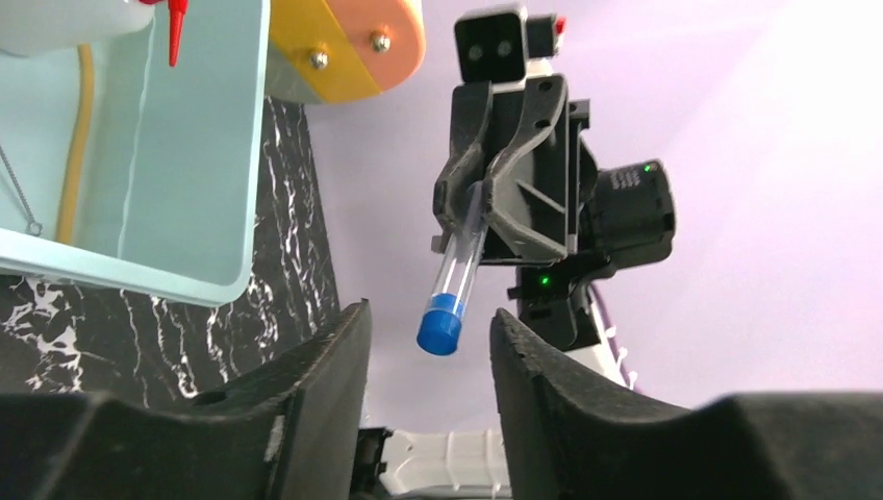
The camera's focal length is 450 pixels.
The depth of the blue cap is 0.133 meters.
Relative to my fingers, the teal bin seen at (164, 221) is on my left.
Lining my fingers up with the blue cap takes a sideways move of 0.004 meters right.
